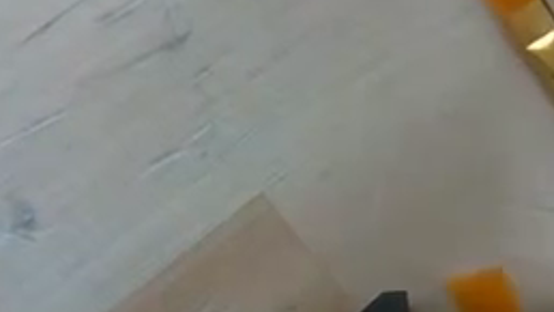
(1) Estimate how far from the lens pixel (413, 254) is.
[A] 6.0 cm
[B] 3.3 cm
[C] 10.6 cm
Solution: C
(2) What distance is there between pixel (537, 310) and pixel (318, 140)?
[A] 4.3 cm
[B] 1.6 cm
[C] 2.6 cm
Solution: A
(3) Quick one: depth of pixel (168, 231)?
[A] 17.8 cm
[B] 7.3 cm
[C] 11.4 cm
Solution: C
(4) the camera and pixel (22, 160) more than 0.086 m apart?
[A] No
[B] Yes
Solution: B
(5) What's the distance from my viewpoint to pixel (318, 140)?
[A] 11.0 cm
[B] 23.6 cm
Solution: A
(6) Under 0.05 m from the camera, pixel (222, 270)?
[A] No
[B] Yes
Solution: A
